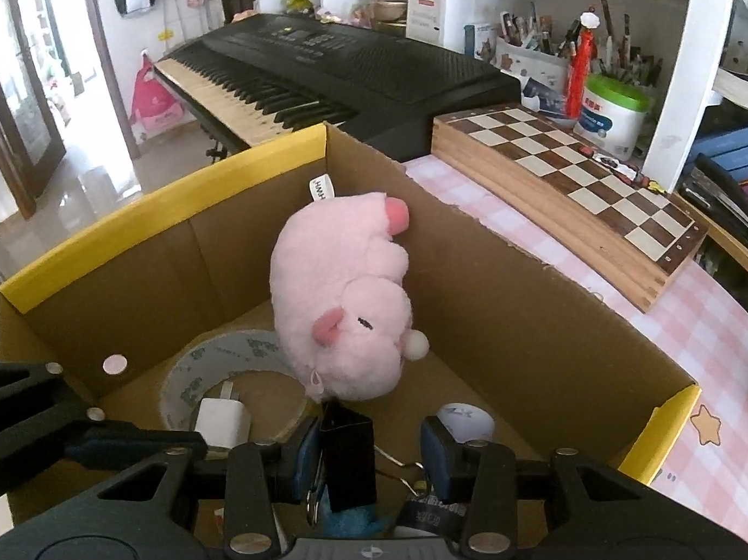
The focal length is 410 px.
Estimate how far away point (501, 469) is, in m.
0.081
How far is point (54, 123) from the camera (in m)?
2.081
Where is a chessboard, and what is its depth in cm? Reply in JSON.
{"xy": [627, 231], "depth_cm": 27.7}
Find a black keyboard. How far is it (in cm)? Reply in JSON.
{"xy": [262, 77], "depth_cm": 57.1}
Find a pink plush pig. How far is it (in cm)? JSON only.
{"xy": [340, 300], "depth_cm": 16.9}
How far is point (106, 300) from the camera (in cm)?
19.7
